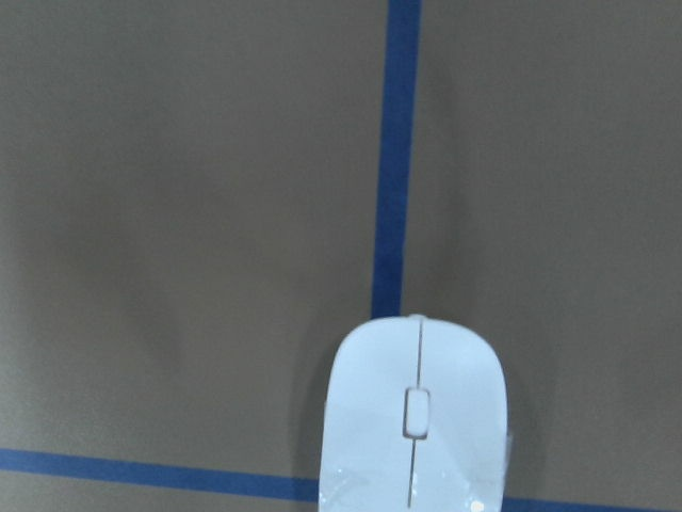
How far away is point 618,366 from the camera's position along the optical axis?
171mm

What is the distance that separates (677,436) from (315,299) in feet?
0.450

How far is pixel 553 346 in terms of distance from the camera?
0.172 metres

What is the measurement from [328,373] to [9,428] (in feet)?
0.442

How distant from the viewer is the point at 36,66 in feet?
0.559

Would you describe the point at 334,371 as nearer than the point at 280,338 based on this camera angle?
Yes

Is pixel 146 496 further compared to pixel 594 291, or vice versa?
pixel 146 496

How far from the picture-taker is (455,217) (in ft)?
0.544

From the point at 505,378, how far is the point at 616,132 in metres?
0.089

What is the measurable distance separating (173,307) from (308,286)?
0.169 ft

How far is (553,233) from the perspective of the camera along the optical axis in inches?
6.45

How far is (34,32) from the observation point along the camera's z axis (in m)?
0.168

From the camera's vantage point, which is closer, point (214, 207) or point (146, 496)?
point (214, 207)

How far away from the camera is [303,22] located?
15.8 cm

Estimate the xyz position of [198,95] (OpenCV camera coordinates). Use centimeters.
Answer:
(-4.8, -5.5, 16.6)

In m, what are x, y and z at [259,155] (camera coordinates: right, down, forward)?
(-0.028, -0.035, 0.168)

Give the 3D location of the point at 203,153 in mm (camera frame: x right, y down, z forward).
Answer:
(-47, -36, 170)

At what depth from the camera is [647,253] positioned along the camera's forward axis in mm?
162

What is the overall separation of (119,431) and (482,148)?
0.173 meters

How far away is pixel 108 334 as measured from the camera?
0.616 ft

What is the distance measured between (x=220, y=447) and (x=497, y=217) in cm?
13.5
